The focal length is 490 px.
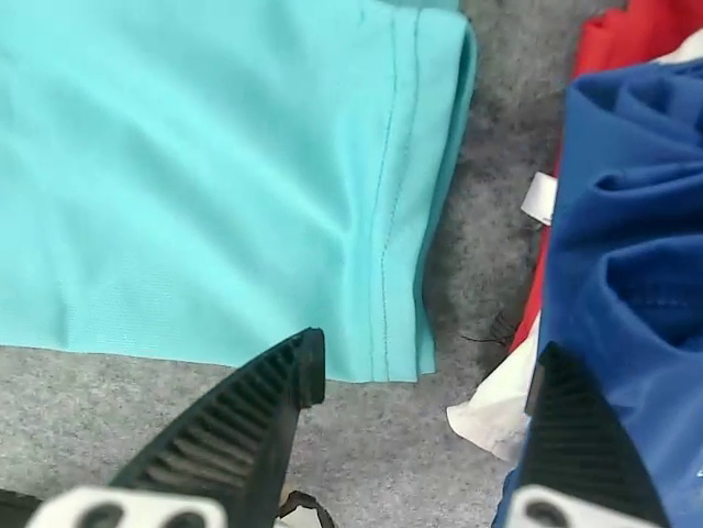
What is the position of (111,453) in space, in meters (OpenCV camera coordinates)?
(-0.122, 0.092, 0.243)

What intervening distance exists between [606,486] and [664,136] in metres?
0.071

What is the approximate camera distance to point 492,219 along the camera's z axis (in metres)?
0.186

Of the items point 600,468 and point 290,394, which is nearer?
point 600,468

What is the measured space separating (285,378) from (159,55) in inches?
4.62

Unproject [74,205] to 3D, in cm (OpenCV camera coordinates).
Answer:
(-10.7, -2.2, 18.4)

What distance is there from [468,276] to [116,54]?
147mm

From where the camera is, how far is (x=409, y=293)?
7.50 inches

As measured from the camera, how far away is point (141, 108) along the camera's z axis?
170 mm

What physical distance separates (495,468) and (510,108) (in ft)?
0.560

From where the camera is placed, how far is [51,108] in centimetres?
17.0

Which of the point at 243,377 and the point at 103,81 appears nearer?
the point at 243,377

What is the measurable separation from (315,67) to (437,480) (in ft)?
0.652

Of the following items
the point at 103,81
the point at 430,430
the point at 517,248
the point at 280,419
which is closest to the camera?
the point at 280,419

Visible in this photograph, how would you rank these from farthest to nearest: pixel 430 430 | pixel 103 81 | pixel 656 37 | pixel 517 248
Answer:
pixel 430 430
pixel 517 248
pixel 103 81
pixel 656 37

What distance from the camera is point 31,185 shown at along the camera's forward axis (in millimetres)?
182

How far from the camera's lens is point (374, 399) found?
0.226 metres

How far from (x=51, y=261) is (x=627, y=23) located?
21.5cm

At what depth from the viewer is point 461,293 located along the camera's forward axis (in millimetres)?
201

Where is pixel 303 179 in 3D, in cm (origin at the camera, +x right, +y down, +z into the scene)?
(-2.1, -3.1, 18.0)

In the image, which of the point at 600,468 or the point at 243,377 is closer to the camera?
the point at 600,468

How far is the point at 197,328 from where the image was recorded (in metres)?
0.208

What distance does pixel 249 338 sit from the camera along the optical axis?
0.209 meters
